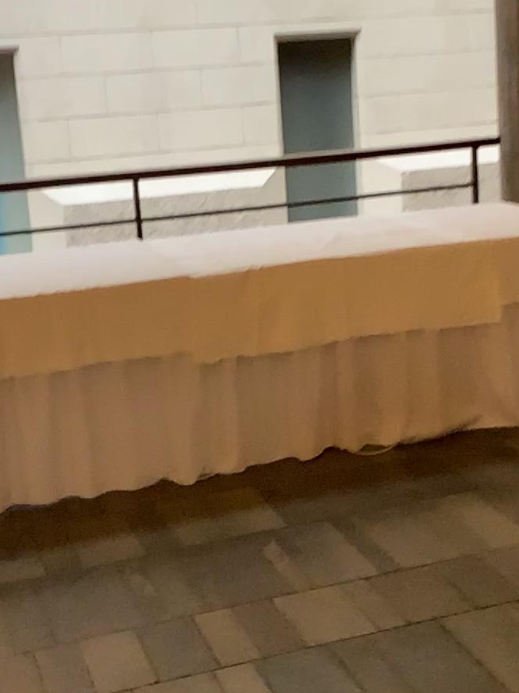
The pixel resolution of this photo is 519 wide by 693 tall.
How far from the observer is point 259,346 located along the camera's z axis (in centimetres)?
445

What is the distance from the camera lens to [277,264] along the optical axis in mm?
4425

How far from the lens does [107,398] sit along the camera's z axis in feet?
14.2

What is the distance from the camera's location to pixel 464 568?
360 cm

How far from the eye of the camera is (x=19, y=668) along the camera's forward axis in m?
3.24

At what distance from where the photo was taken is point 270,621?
3.38 metres

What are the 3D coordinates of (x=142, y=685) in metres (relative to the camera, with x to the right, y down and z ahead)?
(-0.28, 0.82, 3.11)

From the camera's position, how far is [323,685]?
304 cm

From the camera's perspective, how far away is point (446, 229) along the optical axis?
15.7 ft

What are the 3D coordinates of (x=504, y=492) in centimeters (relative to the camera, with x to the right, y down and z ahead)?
(81, 48, 415)

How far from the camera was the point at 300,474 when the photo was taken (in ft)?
14.5

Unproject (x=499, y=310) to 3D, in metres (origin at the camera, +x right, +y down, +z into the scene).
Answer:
(0.91, -0.13, 4.71)
